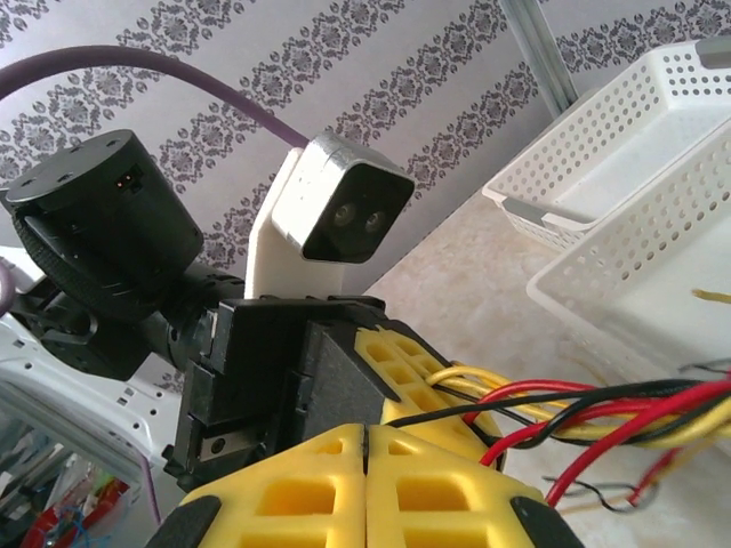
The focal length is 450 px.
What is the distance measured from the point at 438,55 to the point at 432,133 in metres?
0.126

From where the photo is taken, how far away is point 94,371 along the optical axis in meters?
0.256

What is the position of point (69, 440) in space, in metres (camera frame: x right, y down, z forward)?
(-0.450, 0.245, 0.674)

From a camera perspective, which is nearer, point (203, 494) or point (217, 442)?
point (203, 494)

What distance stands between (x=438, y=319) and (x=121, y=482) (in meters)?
0.634

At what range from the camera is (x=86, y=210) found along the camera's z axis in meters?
0.172

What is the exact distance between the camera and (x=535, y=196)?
604mm

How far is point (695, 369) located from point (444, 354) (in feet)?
0.812

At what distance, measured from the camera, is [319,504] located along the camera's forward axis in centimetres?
7.3

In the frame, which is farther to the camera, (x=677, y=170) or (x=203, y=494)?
(x=677, y=170)

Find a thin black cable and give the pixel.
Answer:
(457, 410)

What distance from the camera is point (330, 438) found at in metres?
0.083

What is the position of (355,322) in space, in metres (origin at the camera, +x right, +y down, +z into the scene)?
(-0.004, 0.017, 0.180)

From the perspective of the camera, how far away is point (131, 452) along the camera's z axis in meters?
0.711

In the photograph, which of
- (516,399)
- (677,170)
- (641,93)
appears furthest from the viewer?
(641,93)

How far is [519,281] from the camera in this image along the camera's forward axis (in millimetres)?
542

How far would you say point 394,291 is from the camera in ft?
2.317

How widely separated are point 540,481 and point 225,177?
1.941 feet
